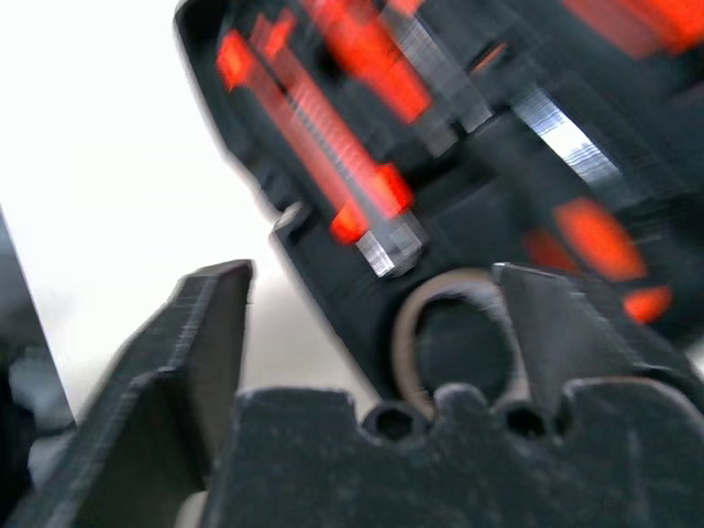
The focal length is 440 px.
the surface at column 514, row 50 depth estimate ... 7.1 inches
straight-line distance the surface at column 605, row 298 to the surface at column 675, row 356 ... 0.5 inches
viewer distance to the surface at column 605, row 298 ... 2.8 inches
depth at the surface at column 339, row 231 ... 6.5 inches
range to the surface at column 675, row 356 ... 2.4 inches
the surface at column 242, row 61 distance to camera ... 7.7 inches
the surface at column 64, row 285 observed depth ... 7.4 inches
